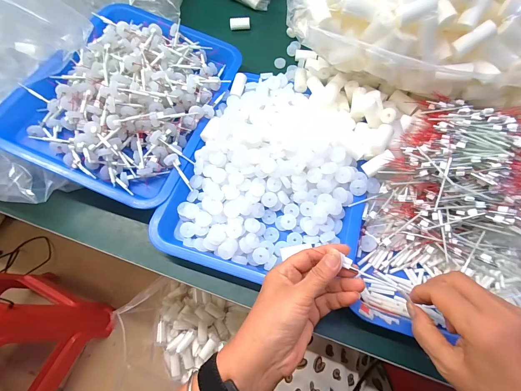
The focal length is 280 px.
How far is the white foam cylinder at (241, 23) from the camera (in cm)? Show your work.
Opposite edges: (229, 24), (250, 23)
Actual size ≈ 4.2 cm
Size in pixels = √((250 − 229)² + (24 − 23)²) = 21 px
Depth = focal length × actual size / size in pixels = 280 × 4.2 / 21 = 56.0 cm
